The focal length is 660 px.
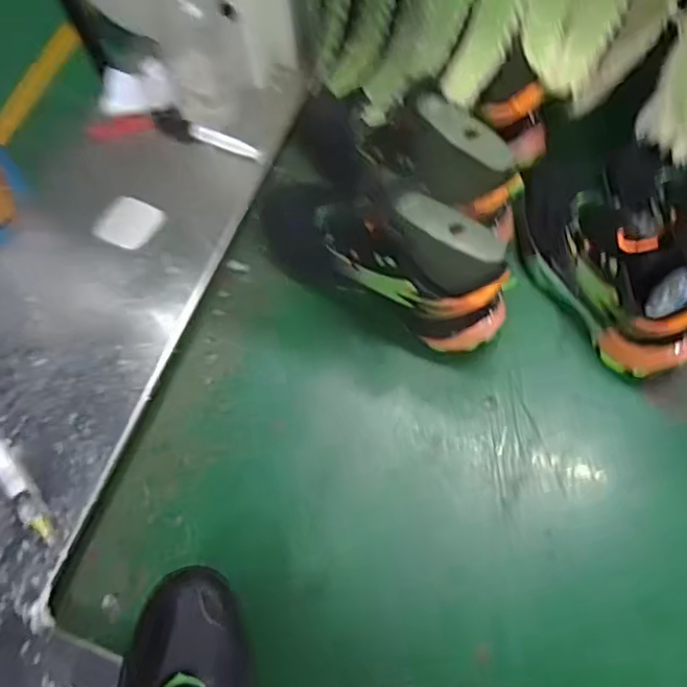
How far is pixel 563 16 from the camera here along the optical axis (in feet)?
1.93

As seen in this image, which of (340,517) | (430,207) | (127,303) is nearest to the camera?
(430,207)

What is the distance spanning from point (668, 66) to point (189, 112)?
0.49 m

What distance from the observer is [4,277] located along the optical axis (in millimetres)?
654

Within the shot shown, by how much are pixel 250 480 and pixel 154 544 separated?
100 millimetres

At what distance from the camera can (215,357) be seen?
2.190 ft

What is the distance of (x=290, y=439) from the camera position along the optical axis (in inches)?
25.00

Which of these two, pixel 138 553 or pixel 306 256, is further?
pixel 306 256

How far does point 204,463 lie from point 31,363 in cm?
18.9

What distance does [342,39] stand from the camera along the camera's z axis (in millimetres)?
691

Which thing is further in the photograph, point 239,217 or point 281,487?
point 239,217

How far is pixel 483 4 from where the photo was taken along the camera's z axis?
0.60m

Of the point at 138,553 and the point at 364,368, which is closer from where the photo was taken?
the point at 138,553

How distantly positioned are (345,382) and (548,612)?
0.28m

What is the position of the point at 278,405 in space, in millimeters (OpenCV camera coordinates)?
(-64, 62, 651)

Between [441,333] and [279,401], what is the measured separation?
0.565 ft

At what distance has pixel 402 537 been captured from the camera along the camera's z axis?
0.59m

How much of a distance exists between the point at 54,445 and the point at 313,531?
24.7 cm

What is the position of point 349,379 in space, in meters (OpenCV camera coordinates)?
(0.006, 0.036, 0.657)

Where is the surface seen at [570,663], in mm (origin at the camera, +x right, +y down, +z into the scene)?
(187, 264, 532)

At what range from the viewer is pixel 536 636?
0.54 metres

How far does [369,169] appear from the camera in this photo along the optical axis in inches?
26.19

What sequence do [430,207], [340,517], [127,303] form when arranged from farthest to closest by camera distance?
[127,303], [340,517], [430,207]
